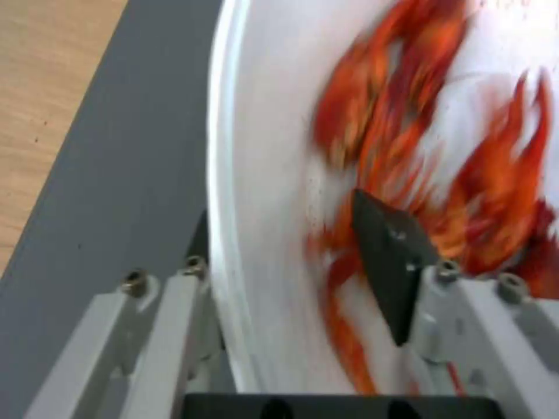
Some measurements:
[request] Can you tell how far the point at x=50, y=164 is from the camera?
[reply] 166 mm
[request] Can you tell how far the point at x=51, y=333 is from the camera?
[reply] 137 mm
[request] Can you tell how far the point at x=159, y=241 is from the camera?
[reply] 159 mm
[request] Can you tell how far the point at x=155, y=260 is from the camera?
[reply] 155 mm
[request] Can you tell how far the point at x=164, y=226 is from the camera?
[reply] 162 mm
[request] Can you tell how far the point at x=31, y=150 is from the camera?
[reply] 168 mm
